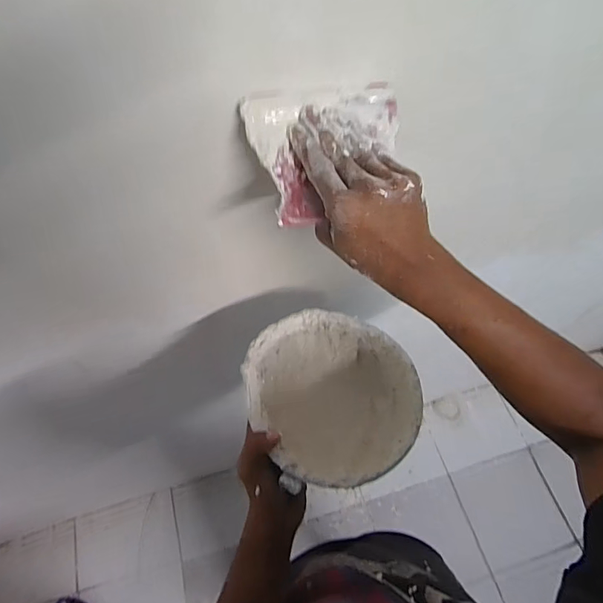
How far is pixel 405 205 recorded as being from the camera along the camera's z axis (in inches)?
12.10

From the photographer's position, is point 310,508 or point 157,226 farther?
point 310,508

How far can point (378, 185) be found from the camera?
29.4 cm

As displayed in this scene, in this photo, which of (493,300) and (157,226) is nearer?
(493,300)

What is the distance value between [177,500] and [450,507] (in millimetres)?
847

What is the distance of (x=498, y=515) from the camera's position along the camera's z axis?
1.33m

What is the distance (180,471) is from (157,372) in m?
0.34

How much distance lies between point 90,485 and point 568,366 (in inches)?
54.26

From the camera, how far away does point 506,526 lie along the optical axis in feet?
4.33

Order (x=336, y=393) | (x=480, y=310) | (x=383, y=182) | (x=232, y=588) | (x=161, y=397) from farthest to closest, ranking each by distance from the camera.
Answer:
(x=161, y=397)
(x=336, y=393)
(x=232, y=588)
(x=480, y=310)
(x=383, y=182)

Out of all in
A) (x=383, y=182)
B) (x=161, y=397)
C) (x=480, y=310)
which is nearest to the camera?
(x=383, y=182)

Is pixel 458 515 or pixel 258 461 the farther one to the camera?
pixel 458 515

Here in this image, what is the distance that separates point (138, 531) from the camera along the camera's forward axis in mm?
1302

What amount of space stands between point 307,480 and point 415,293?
0.21 metres

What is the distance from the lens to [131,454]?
4.280 feet

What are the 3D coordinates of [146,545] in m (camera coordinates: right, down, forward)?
(-0.460, 0.725, 1.286)

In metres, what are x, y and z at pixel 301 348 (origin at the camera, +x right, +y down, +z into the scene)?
(0.000, 0.059, 0.541)

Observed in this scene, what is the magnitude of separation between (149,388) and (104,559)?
20.79 inches

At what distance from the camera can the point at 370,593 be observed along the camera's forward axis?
36.2 centimetres

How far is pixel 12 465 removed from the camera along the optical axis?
1227 millimetres

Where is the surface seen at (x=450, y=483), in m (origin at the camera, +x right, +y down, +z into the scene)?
(0.473, 0.579, 1.373)

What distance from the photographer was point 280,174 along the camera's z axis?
33.8 centimetres

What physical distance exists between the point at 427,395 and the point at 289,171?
4.315 ft
